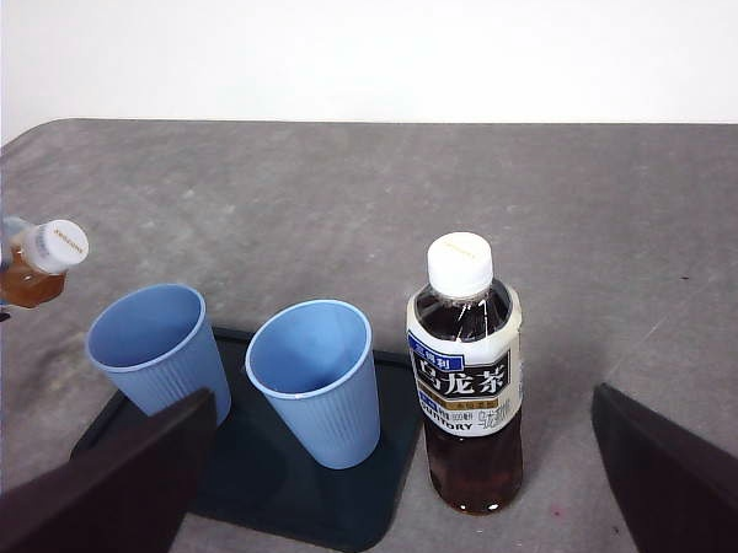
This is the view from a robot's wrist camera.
<question>On the horizontal interval spanning the centers of the blue cup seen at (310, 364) and the cap seen at (460, 254), which end, right or left, is the blue cup at?</question>
<answer>left</answer>
<question>If the two were slid sideways, each keeping its distance from the camera, until they overlapped in the picture, which of the blue cup or the cap seen at (460, 254) would be partly hidden?</question>
<answer>the blue cup</answer>
<question>Is it correct to say that the cap seen at (460, 254) sits nearer to the camera than the blue cup?</question>
<answer>yes</answer>
<question>To reach the blue cup starting at the bottle seen at (465, 315), which would be the wrong way to move in the image, right or left?</question>
<answer>right</answer>
